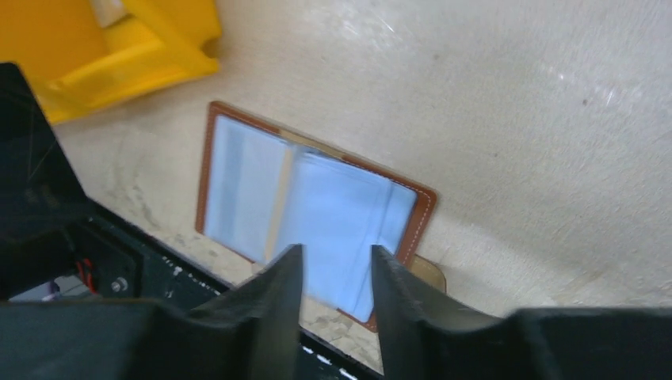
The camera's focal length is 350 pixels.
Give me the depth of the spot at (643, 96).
It's roughly 140 millimeters from the lens.

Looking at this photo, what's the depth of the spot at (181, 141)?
The depth is 252 millimeters.

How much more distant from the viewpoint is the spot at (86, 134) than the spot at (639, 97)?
154 millimeters, approximately.

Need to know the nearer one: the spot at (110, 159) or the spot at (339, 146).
Looks like the spot at (339, 146).

